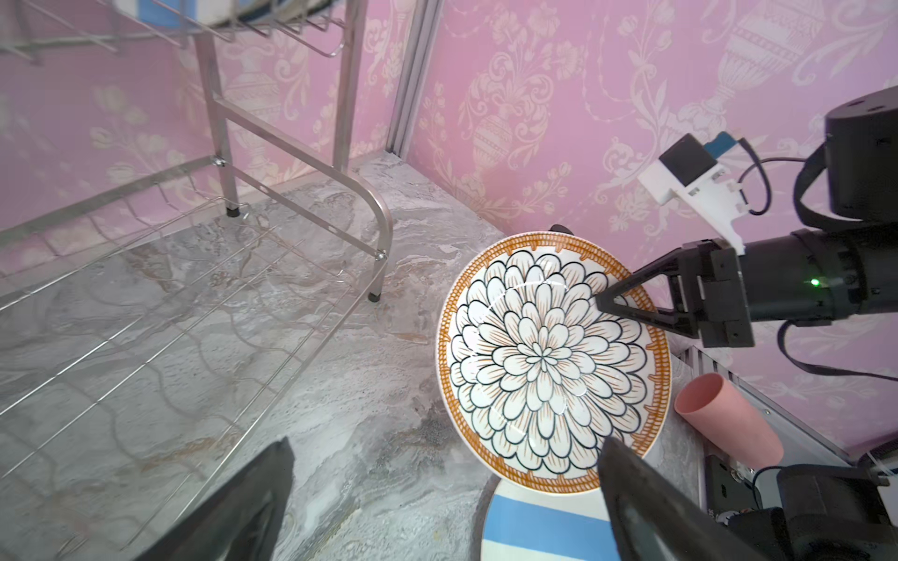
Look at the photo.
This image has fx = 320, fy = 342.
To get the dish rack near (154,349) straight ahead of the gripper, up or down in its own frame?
Down.

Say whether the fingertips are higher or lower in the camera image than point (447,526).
Higher.

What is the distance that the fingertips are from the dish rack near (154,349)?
35.3 centimetres.

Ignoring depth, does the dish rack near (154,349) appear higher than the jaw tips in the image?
Yes.

